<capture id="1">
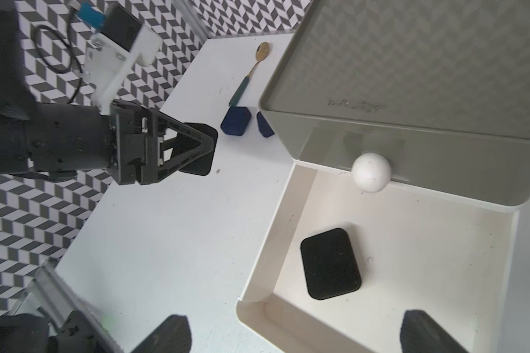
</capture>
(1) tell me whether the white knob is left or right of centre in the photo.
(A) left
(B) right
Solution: (B) right
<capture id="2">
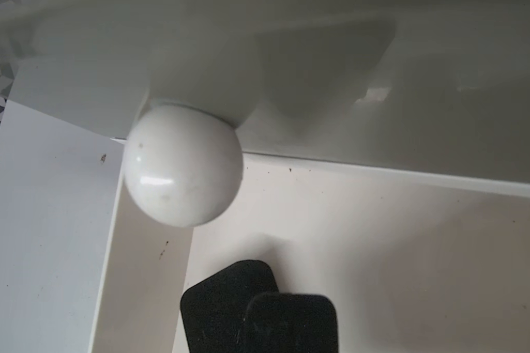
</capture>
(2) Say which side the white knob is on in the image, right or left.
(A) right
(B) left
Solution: (B) left
